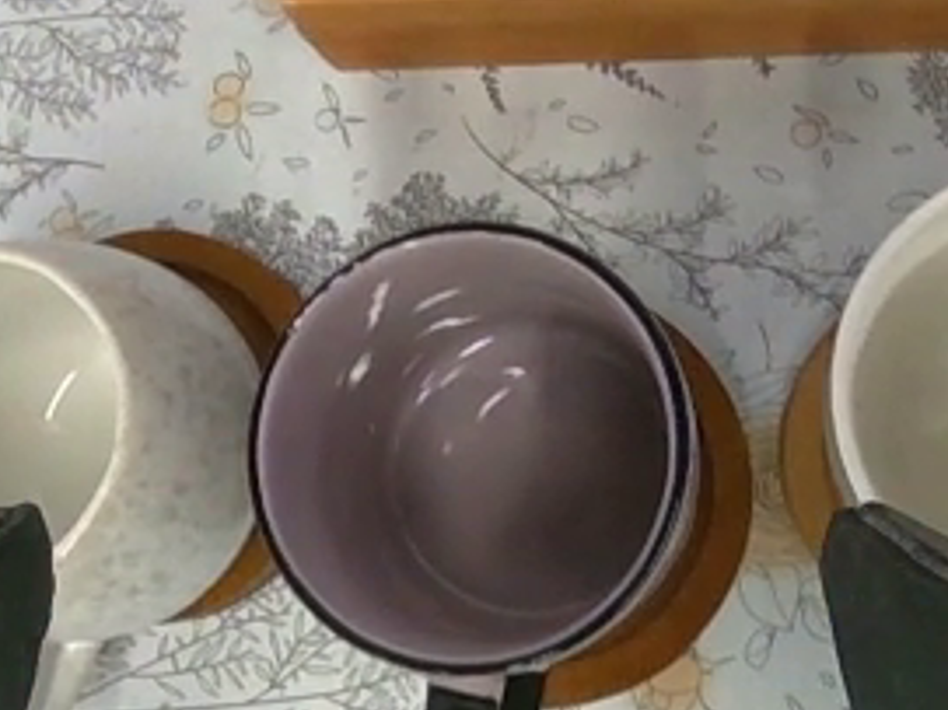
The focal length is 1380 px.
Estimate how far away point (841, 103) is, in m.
0.355
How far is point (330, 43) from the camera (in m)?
0.367
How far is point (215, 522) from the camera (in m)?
0.316
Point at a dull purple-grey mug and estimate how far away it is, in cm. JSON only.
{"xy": [474, 424], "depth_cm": 35.4}
